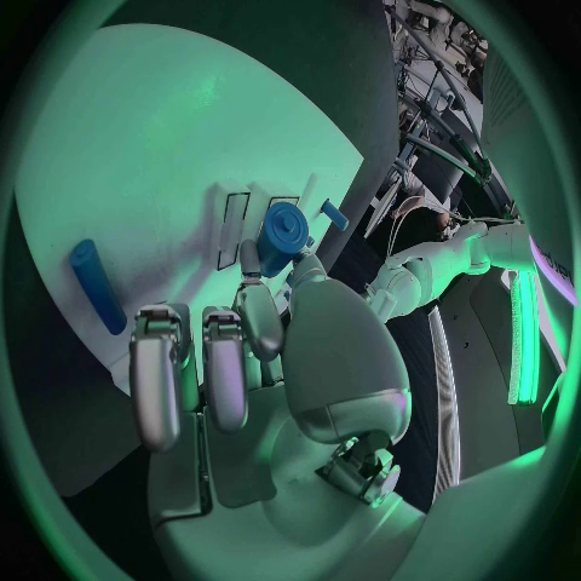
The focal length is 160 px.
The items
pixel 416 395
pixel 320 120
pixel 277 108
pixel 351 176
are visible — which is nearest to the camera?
pixel 277 108

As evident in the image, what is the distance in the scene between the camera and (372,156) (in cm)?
28.1

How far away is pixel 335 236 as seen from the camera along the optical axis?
442mm

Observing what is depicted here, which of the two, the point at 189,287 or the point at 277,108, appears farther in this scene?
the point at 189,287

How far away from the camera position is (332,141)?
0.152 meters

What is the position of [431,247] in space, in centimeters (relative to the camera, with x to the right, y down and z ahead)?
(33.6, -7.8, 28.3)

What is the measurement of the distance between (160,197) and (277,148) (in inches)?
3.51

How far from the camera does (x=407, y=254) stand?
29.6 centimetres

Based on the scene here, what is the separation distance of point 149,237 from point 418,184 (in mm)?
1581

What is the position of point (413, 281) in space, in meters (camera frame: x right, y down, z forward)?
(0.255, -0.013, 0.268)

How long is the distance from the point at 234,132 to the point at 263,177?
0.042m

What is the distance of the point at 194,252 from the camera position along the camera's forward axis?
11.0 centimetres

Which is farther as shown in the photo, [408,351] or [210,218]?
[408,351]

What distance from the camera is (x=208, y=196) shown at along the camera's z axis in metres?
0.093

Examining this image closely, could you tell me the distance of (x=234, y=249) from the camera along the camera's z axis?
12.9cm

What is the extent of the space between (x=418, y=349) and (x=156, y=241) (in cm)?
225.9

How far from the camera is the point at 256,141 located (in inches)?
3.64

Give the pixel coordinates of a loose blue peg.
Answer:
(98, 285)
